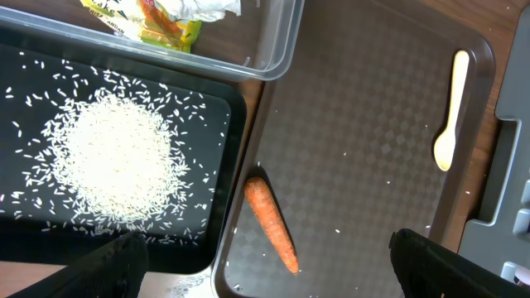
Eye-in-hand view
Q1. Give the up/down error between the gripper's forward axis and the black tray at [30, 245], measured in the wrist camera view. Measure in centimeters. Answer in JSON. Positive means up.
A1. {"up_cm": -11.6}

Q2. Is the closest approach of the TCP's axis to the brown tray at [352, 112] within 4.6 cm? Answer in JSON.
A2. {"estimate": false}

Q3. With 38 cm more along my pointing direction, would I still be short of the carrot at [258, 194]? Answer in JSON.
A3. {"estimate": false}

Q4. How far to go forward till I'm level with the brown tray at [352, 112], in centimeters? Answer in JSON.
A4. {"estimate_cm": 24.4}

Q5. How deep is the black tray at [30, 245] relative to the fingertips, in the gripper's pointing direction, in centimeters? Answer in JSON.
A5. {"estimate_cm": 11.1}

